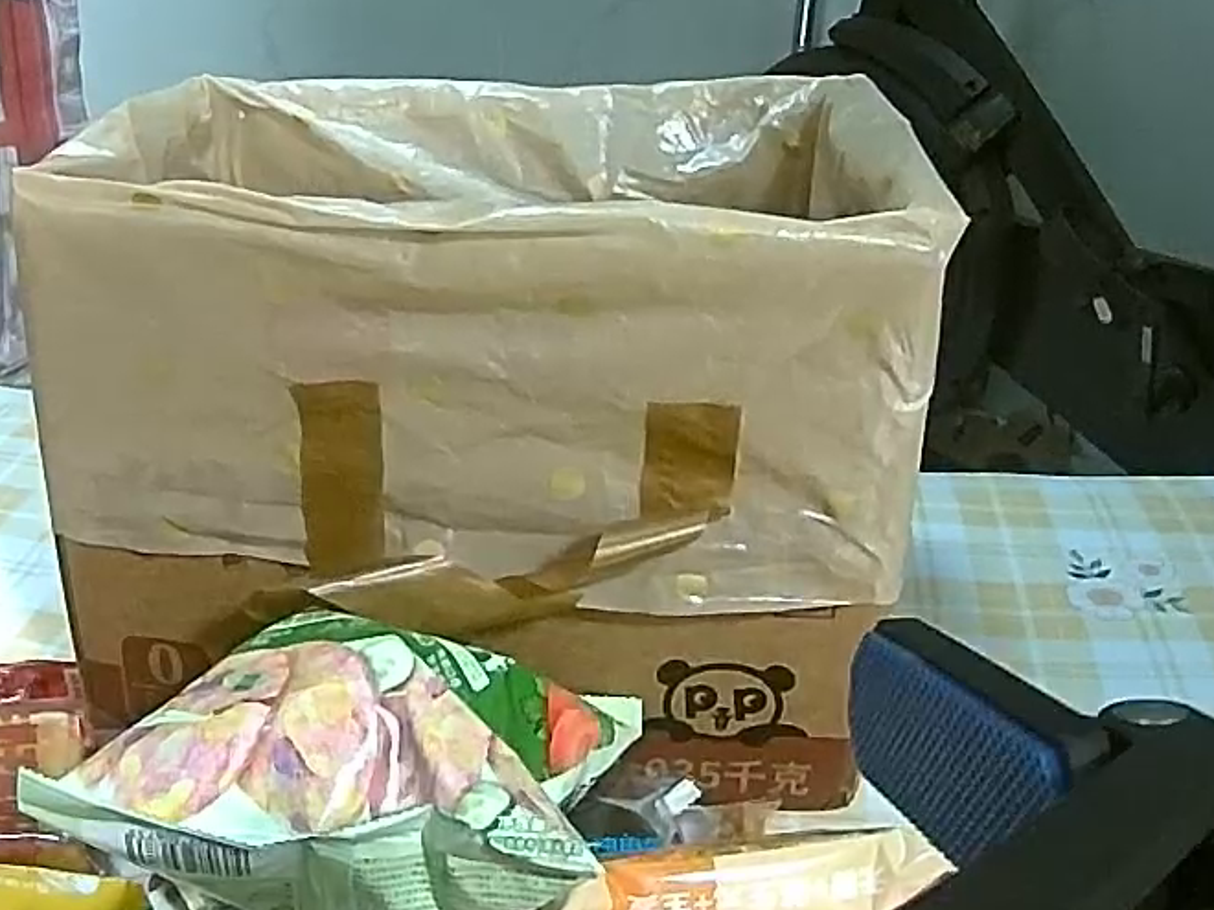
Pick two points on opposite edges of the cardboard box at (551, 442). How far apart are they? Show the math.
Physical size ≈ 28.8 cm
Edges: (39, 442), (920, 442)
Size in the image = 920 − 39 = 881 px
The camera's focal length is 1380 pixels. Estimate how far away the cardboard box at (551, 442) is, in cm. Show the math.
Depth = focal length × physical size / size in the image = 1380 × 28.8 / 881 = 45.1 cm
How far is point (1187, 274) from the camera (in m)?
1.197
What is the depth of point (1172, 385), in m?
1.224
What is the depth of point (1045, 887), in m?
0.065
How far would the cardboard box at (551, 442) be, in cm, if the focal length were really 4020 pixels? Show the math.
Depth = focal length × physical size / size in the image = 4020 × 28.8 / 881 = 131.4 cm
